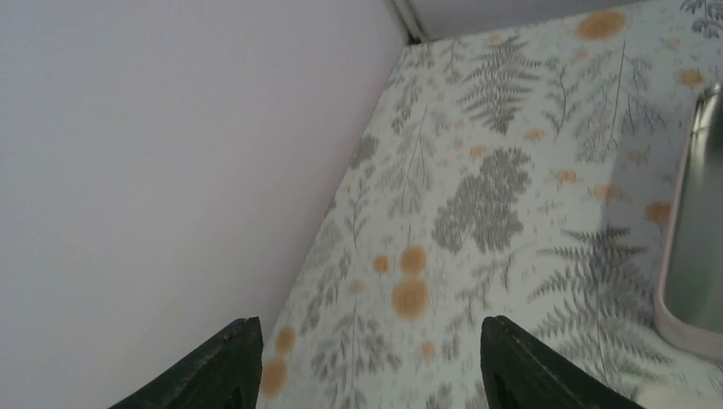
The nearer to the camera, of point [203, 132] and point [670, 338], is point [670, 338].
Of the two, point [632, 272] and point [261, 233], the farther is point [261, 233].
